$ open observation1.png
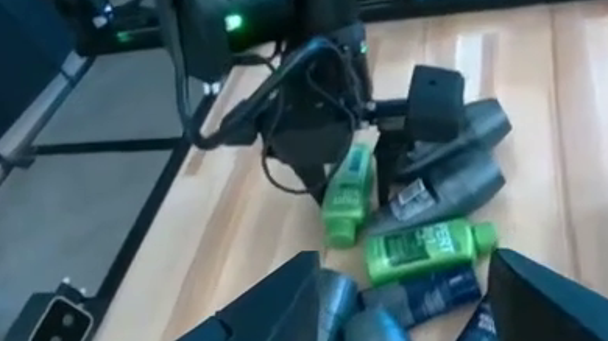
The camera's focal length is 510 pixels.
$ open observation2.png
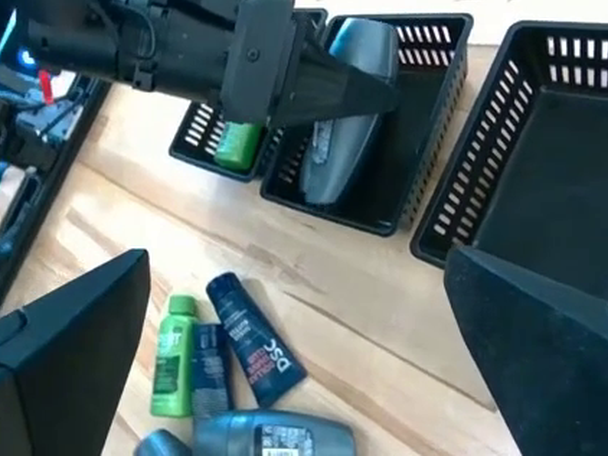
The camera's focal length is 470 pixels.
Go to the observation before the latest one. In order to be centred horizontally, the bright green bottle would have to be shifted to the left.
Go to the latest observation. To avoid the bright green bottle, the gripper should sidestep right.
